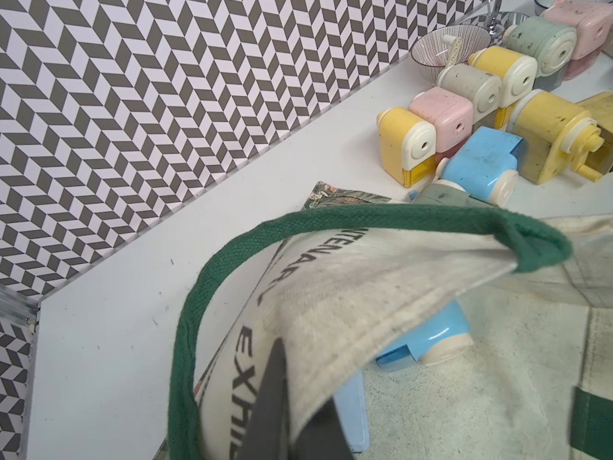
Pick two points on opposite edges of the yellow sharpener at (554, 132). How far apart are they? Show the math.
Physical span ≈ 9.3 cm
Edges: (553, 94), (557, 173)
Apparent span = √((557 − 553)² + (173 − 94)²) = 79 px
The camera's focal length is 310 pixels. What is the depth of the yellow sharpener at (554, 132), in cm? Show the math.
Depth = focal length × physical span ÷ apparent span = 310 × 9.3 ÷ 79 = 36.5 cm
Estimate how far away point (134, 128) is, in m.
0.52
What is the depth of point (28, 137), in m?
0.46
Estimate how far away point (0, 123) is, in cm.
43.3
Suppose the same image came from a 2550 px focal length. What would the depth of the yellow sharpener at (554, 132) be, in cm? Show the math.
Depth = focal length × physical span ÷ apparent span = 2550 × 9.3 ÷ 79 = 300.2 cm
